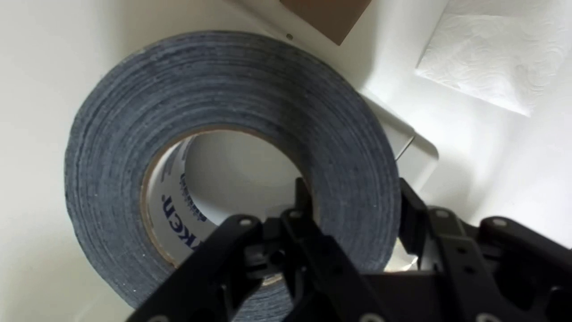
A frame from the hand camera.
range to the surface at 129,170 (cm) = 13.9
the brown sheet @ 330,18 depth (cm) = 46.0
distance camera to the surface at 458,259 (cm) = 9.3
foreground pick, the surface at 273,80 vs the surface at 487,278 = surface at 487,278
